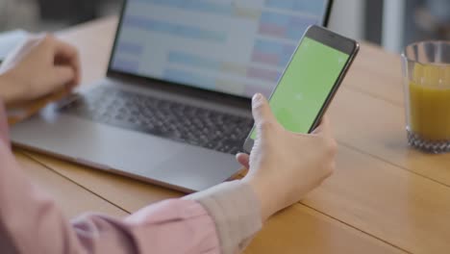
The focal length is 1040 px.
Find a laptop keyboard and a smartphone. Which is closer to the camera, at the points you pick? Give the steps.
Laptop keyboard: pixel (162, 117), depth ~ 123.2 cm
Smartphone: pixel (310, 81), depth ~ 109.8 cm
Comparison: 109.8 < 123.2
Answer: smartphone
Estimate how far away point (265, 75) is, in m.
1.23
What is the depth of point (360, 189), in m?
1.09
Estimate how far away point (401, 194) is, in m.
1.07
